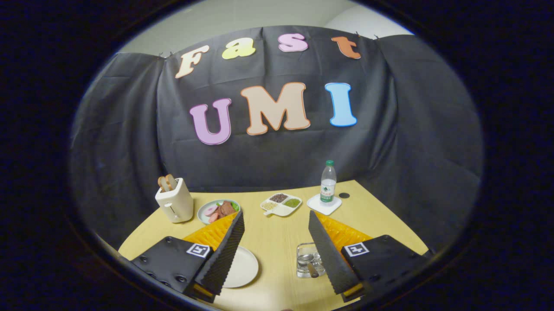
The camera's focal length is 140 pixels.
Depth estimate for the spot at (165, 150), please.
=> The camera is 79.5 centimeters from the spot at (165, 150).
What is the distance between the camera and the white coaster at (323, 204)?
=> 56.5 centimeters or so.
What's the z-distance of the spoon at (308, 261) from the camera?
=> Approximately 27.7 centimeters.
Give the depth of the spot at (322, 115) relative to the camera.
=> The spot at (322, 115) sits about 71.0 centimeters away.
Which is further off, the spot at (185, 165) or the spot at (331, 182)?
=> That would be the spot at (185, 165).
